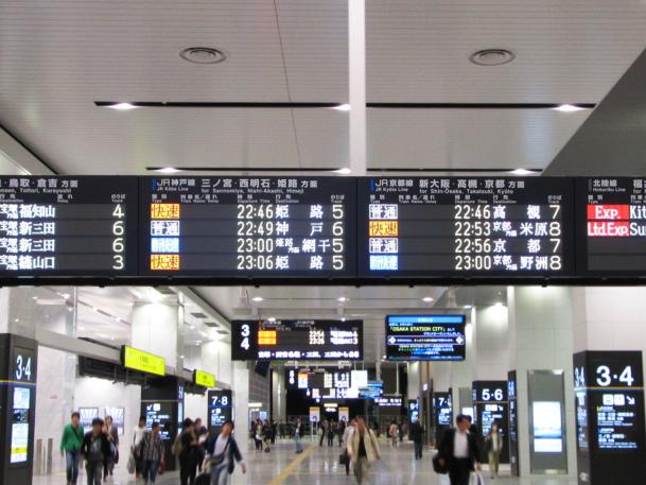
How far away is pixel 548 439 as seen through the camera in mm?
22320

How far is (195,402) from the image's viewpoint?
130 ft

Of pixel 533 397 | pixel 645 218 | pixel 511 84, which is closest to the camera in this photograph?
pixel 645 218

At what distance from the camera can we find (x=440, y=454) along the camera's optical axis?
13.7 m

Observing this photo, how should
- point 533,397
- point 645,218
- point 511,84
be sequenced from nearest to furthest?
point 645,218, point 511,84, point 533,397

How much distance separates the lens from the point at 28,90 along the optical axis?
1044 centimetres

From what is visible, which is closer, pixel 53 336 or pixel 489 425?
pixel 53 336

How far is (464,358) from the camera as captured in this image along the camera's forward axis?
2482 centimetres

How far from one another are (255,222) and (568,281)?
2.19m

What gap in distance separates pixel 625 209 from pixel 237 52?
455 cm

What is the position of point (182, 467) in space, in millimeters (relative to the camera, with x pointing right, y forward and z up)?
(-2945, 19585, -4737)

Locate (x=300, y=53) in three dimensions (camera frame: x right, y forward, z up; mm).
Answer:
(-219, 9288, 1874)

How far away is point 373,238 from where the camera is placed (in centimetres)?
628

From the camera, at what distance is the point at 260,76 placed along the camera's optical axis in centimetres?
1000

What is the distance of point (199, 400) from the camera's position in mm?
39926

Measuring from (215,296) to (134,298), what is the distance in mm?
3092

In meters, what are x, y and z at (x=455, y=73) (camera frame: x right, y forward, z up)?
(1.41, 9.86, 1.79)

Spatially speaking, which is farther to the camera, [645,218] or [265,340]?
[265,340]

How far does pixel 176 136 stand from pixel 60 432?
662 inches

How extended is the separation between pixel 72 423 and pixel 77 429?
9.7 inches

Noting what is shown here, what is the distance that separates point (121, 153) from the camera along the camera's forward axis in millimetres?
13046

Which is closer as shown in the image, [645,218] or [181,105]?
[645,218]

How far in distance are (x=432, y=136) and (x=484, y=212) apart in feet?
19.7
